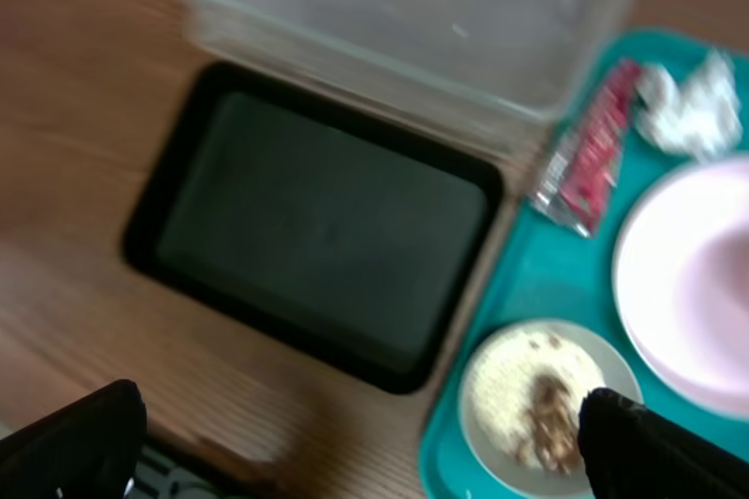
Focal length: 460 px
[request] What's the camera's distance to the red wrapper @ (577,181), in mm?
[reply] approximately 343 mm
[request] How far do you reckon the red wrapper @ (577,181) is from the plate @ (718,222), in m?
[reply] approximately 0.112 m
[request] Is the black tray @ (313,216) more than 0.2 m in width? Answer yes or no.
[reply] yes
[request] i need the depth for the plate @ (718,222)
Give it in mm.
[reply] approximately 343 mm
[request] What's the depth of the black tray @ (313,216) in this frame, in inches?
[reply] approximately 15.3 in
